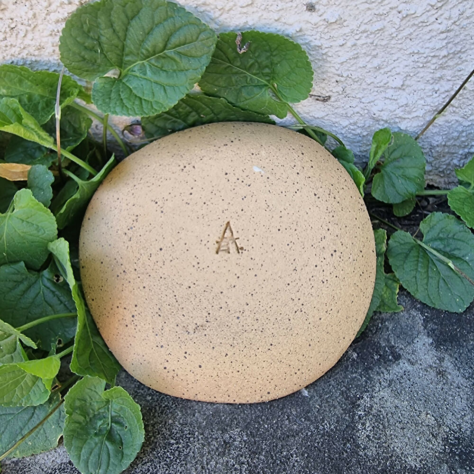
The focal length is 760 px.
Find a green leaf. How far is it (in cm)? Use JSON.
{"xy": [86, 329], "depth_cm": 36.9}
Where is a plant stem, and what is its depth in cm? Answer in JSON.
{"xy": [57, 123], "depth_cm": 36.1}
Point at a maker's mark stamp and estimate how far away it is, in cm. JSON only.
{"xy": [227, 241], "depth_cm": 34.1}
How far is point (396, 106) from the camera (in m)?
0.411
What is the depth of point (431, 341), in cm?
40.6
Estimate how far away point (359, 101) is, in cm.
40.7
